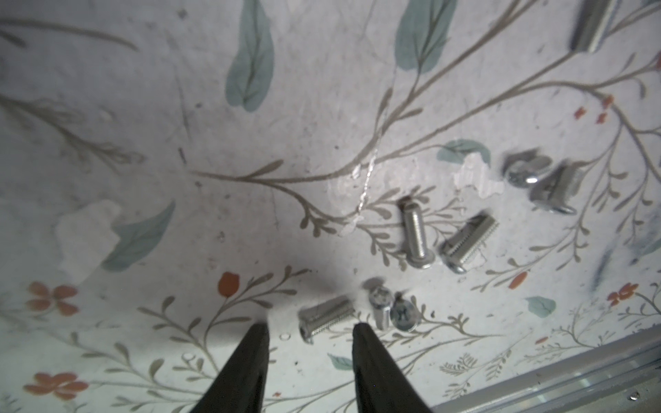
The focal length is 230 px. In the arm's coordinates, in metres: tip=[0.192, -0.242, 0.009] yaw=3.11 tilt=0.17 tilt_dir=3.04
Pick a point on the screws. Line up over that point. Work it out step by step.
Screws: at (327, 317)
Spot straight below the gripper: (314, 329)
Gap right in the image ≈ 0.006 m
Gap up in the image ≈ 0.004 m
Image right, in the arm's axes = (cos(yaw), sin(yaw)) = (cos(3.11), sin(3.11)) = (-1.000, 0.032)
Image up, in the arm's axes = (-sin(yaw), cos(yaw)) = (-0.032, -1.000)
Move = gap right × image right + gap up × image up = 0.006 × (-1.000, 0.032) + 0.004 × (-0.032, -1.000) = (-0.006, -0.004) m
New position = tip + move = (0.192, -0.242) + (-0.006, -0.004) = (0.186, -0.246) m
Length of the move = √((-0.006)² + (-0.004)²) = 0.007 m
Lined up to begin with (within 0.02 m)? 0.007 < 0.02, so yes
